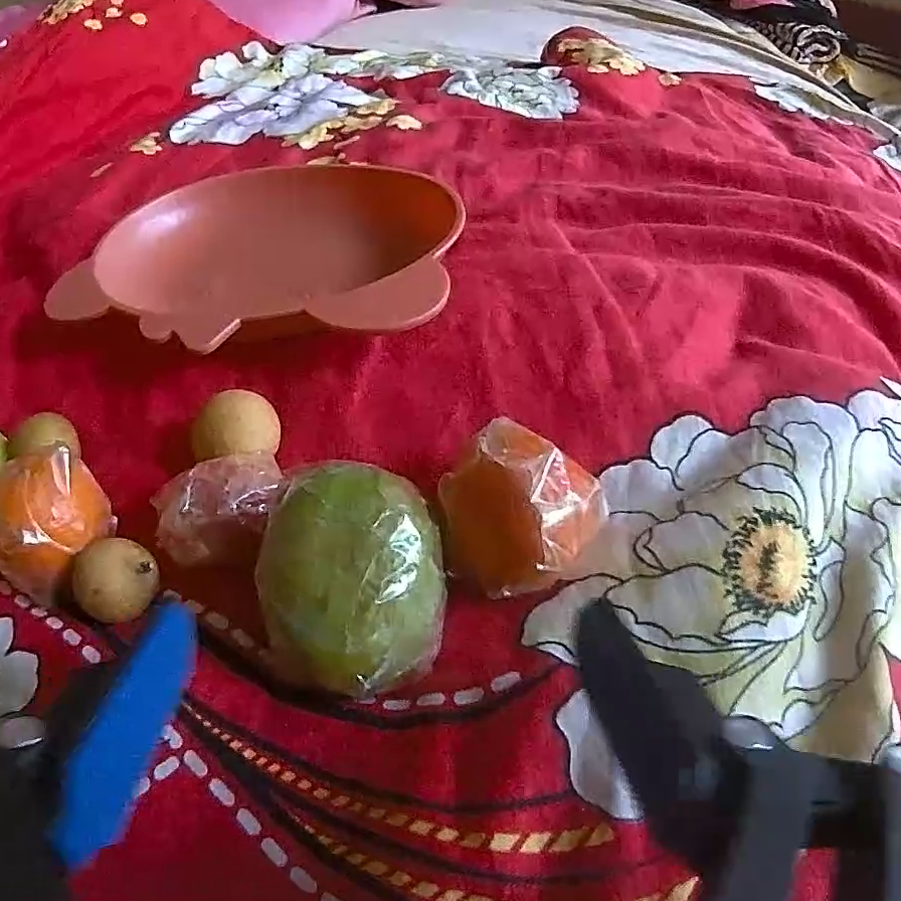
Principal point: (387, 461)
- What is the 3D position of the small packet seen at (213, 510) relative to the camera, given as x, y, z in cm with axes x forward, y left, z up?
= 15.2, 4.3, -1.5
